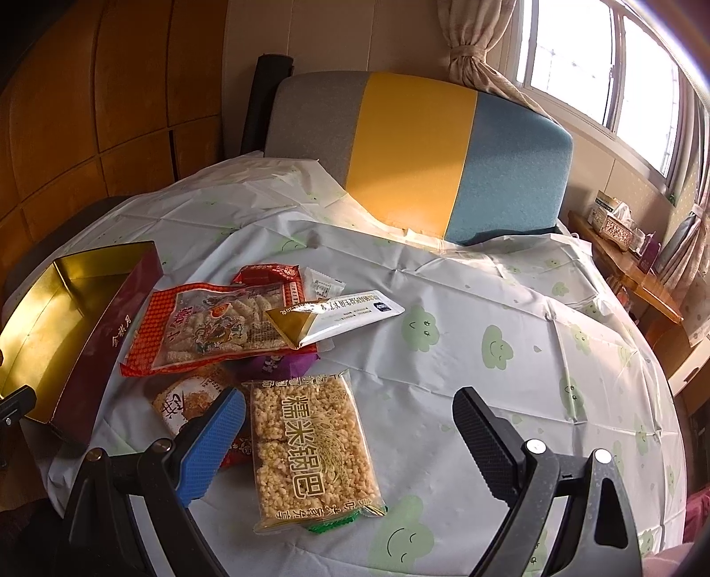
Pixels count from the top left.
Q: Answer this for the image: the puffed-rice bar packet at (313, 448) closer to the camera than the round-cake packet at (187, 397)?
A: Yes
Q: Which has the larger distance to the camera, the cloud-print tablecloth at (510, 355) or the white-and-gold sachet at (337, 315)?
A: The cloud-print tablecloth
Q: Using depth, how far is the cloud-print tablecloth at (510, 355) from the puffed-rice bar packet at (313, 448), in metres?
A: About 0.250 m
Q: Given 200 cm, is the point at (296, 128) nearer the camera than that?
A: Yes
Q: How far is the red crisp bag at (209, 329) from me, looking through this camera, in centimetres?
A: About 22.2 cm
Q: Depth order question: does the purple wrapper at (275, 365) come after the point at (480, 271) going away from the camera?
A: No
